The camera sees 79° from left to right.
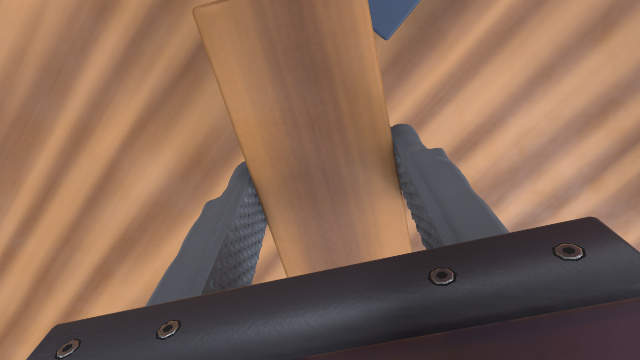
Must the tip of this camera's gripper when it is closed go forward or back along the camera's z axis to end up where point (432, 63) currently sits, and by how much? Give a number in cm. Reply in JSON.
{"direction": "forward", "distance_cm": 11.6}

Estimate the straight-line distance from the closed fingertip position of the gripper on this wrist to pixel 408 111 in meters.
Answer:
0.157

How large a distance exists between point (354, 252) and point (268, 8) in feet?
0.350

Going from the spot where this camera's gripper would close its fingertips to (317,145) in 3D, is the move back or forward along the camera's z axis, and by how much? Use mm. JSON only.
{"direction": "back", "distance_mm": 30}

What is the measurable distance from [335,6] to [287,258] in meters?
0.107

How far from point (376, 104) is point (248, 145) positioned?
0.052 meters

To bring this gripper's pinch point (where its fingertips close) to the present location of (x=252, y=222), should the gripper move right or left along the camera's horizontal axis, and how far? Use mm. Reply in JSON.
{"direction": "left", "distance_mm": 30}

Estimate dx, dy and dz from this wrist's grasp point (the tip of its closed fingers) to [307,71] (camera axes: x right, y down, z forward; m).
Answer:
(-0.008, -0.033, -0.043)

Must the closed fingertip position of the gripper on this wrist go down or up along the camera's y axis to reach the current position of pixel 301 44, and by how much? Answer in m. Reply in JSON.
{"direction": "up", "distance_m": 0.041}

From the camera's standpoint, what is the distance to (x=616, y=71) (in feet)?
0.992

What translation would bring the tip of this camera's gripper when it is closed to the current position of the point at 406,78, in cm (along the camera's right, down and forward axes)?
(6.4, -7.3, 12.1)

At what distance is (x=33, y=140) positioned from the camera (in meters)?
0.334

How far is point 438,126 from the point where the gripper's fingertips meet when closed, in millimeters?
171

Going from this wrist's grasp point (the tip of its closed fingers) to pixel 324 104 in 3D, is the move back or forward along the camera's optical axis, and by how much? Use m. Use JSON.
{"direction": "back", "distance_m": 0.038}

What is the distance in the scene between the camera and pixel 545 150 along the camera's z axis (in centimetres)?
33.0

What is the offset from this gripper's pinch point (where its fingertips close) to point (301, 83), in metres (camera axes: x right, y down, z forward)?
(-0.010, -0.029, -0.041)

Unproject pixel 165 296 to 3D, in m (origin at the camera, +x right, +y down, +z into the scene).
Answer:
(-0.040, 0.030, 0.101)

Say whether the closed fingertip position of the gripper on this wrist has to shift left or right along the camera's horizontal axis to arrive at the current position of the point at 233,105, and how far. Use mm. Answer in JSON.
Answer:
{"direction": "left", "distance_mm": 36}

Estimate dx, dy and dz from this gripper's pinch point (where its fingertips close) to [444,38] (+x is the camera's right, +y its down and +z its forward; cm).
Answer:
(9.0, -10.0, 10.9)

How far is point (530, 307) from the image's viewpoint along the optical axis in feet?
0.185
